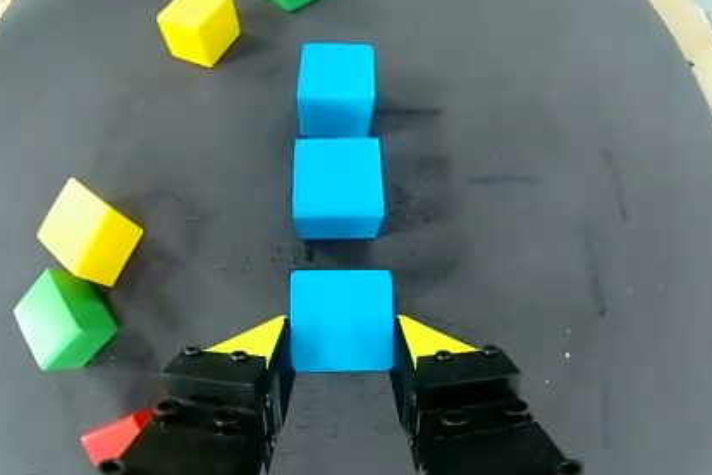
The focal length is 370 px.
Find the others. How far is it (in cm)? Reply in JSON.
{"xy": [336, 90], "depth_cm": 13.5}
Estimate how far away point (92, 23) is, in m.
0.191
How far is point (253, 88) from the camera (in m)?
0.169
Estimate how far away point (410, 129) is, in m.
0.164
